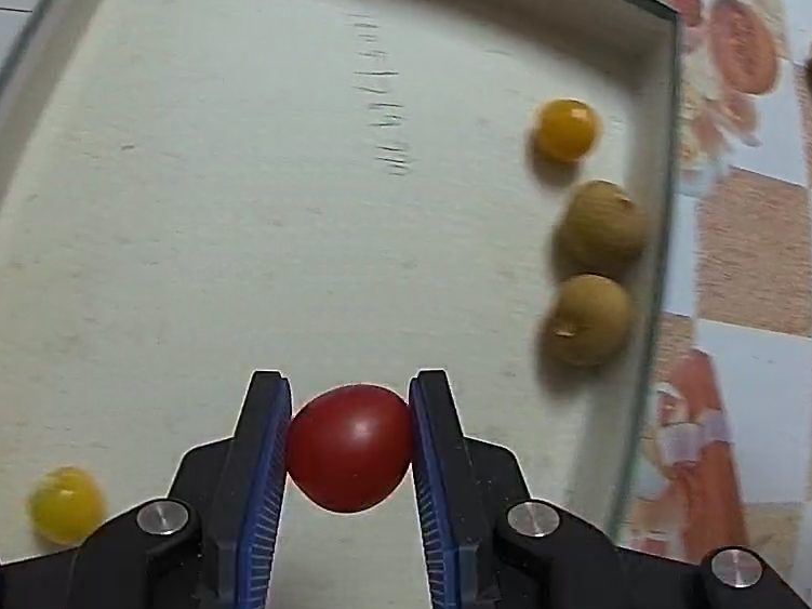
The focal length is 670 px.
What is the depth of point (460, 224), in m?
0.21
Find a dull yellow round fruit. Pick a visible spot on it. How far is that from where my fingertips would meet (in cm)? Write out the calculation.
Where the fingertips would meet: at (349, 394), depth ≈ 13.1 cm
Dull yellow round fruit: at (587, 328), depth ≈ 19.0 cm
Forward = object depth - fingertip depth = 19.0 - 13.1 = 5.9 cm
Right of the fingertips ≈ 7.2 cm
Down from the fingertips ≈ -0.2 cm
Straight-line distance = √(forward² + right² + down²) = √(5.9² + 7.2² + (-0.2)²) = 9.3 cm
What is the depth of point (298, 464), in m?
0.11
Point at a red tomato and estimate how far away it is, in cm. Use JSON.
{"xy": [346, 450], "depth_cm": 10.9}
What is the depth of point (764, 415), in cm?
20.9
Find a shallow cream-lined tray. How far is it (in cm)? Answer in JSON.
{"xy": [250, 142], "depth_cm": 21.4}
